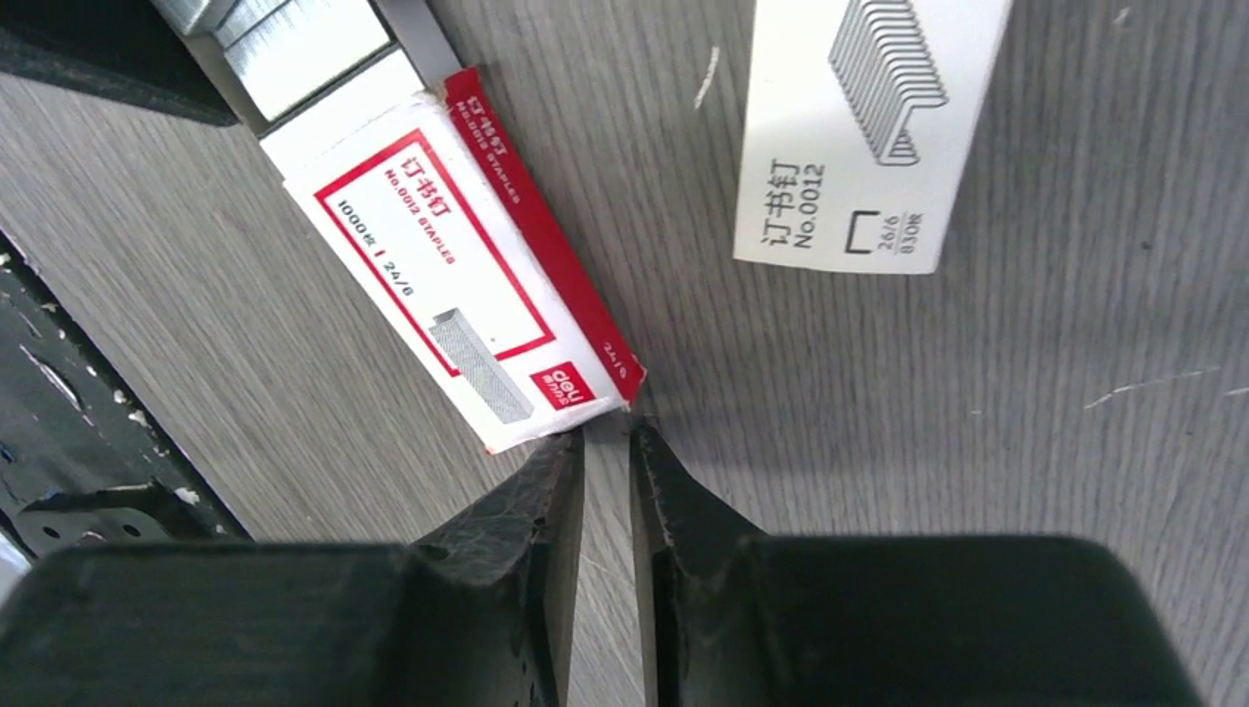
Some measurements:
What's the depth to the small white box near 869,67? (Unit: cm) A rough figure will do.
8

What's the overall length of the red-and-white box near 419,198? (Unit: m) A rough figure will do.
0.07

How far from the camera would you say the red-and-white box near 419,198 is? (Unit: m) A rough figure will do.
0.11

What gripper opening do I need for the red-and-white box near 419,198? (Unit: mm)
39

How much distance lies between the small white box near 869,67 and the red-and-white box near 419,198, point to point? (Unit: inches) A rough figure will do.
3

